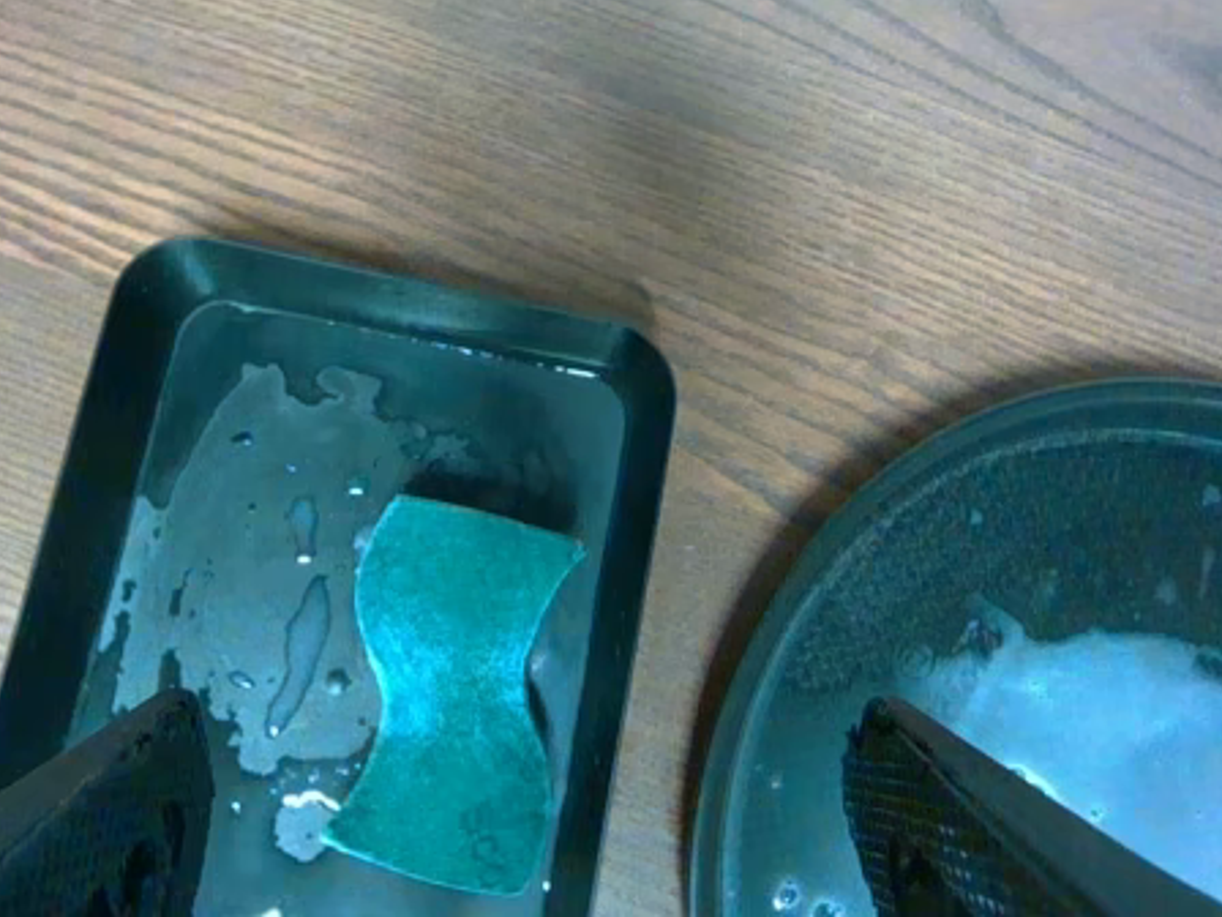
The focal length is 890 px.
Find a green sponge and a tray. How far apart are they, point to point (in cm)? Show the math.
Green sponge: at (443, 817), depth ≈ 27.2 cm
Tray: at (309, 386), depth ≈ 32.3 cm
Offset in the image plane ≈ 14.5 cm
Depth offset = 32.3 − 27.2 = 5.1 cm
Distance = √(offset in the image plane² + depth offset²) = √(14.5² + 5.1²) = 15.4 cm
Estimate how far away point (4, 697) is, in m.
0.260
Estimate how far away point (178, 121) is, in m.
0.343
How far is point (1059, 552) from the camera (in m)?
0.328
